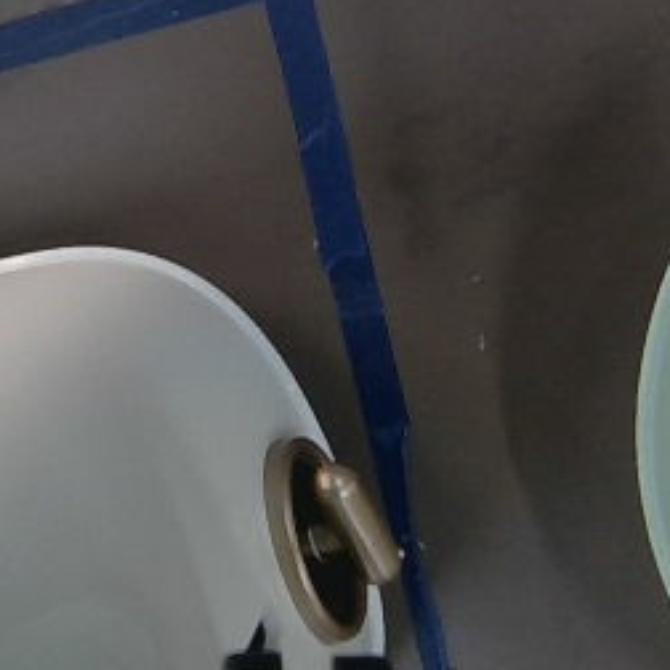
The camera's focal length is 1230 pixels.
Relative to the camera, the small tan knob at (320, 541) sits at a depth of 9.0 inches.
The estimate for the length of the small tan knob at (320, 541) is 1.5 inches.
